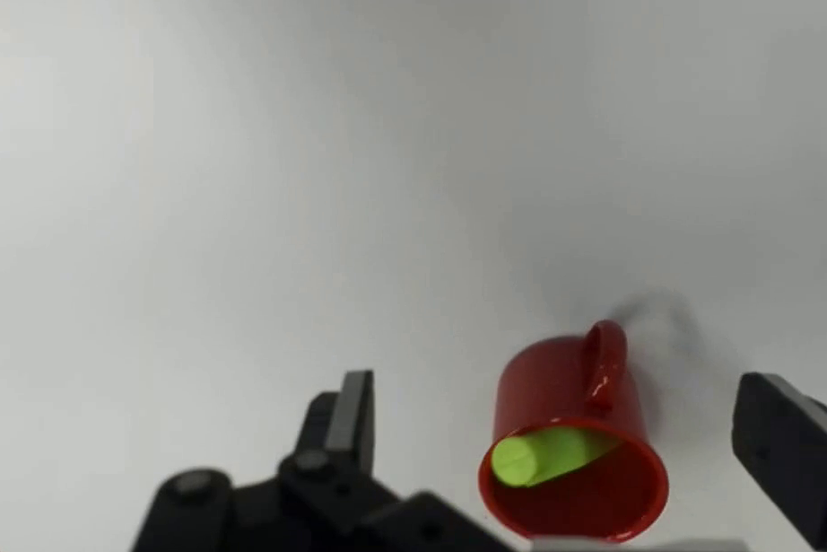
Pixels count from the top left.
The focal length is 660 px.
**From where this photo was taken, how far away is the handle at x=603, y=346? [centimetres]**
~35 cm

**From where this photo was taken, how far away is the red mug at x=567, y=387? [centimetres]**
~34 cm

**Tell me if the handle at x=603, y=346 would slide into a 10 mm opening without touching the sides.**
No

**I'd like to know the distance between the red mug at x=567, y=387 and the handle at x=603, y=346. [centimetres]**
~3 cm

